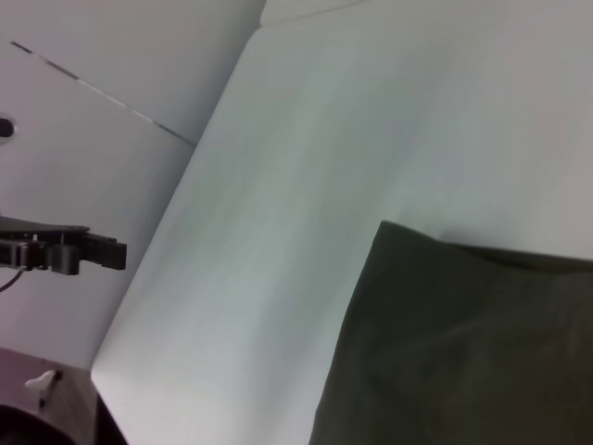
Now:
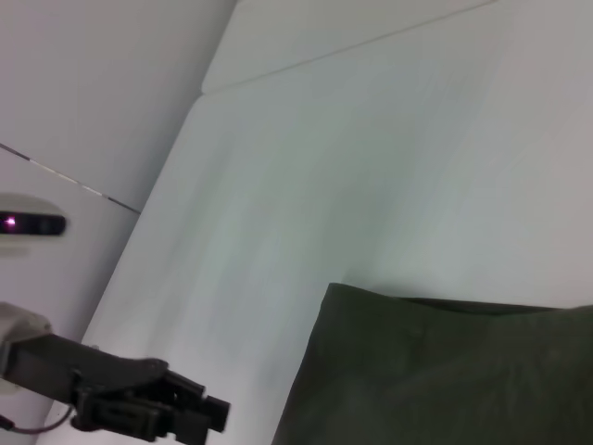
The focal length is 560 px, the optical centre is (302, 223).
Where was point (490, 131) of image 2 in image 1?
[573, 83]
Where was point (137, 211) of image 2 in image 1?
[193, 144]
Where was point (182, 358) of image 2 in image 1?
[243, 286]
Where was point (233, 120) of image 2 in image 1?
[295, 56]
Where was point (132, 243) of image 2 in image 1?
[189, 173]
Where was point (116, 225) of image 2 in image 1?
[172, 155]
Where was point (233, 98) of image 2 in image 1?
[295, 32]
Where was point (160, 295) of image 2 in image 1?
[220, 225]
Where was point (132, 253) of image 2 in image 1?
[189, 183]
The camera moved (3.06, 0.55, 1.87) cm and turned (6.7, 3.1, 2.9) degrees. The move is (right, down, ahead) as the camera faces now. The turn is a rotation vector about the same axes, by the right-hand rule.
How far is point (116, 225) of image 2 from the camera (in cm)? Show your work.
In image 1: (172, 155)
Lens distortion: small
Corrected for the turn = (172, 155) rotated by (-6.7, -3.1, -2.9) degrees = (139, 228)
Shift in x = 139 − 116 = 23 px
Pixels from centre = 139 − 302 = -163 px
Depth = (focal length × move right − pixels from centre × move ahead) ÷ shift = (560 × 3.06 − (-163) × 1.87) ÷ 23 = (1713.6 − (-304.81)) ÷ 23 = 2018.41 ÷ 23 = 87.8 cm
